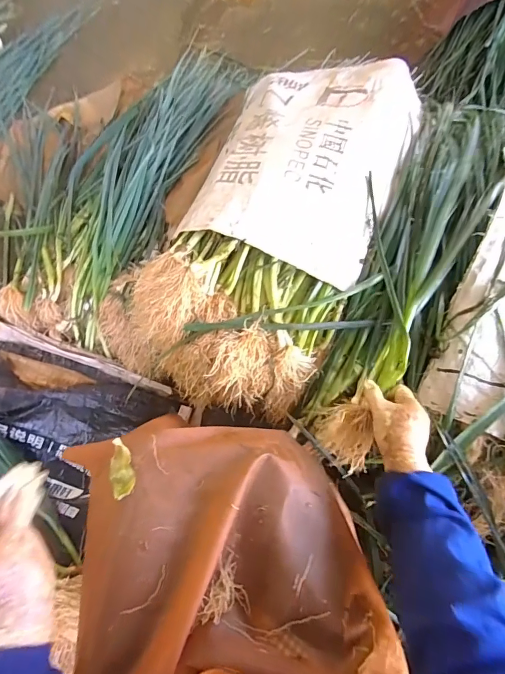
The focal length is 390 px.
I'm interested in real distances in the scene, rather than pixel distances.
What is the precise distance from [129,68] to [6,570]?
137.7 cm

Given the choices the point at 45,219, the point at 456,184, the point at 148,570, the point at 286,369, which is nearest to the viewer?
the point at 148,570

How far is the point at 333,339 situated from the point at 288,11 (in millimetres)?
1308

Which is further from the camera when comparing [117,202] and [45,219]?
[45,219]

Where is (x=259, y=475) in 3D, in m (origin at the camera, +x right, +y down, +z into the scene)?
(0.009, 0.169, 0.478)

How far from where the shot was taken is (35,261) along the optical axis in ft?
2.771

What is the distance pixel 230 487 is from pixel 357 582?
19.4cm

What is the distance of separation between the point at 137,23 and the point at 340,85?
900 mm

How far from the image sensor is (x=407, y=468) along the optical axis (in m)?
0.472

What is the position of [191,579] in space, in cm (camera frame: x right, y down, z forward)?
(-6.5, 26.0, 41.8)

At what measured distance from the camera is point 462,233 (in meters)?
0.659

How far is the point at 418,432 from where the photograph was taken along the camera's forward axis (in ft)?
1.670

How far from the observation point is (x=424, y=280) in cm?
62.3

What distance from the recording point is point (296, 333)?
629 millimetres

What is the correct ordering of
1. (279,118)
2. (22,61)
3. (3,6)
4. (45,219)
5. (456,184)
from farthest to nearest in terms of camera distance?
(3,6), (22,61), (45,219), (279,118), (456,184)

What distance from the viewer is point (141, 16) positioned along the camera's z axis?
1.305 metres

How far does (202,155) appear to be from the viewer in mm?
880

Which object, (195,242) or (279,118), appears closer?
(195,242)

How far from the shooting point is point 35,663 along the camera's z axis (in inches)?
14.60

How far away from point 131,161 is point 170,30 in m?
0.795

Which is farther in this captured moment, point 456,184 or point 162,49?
point 162,49

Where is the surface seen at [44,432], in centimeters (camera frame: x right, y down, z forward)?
(-43.0, 19.7, 80.6)

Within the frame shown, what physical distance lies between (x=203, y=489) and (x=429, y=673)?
27.1 cm
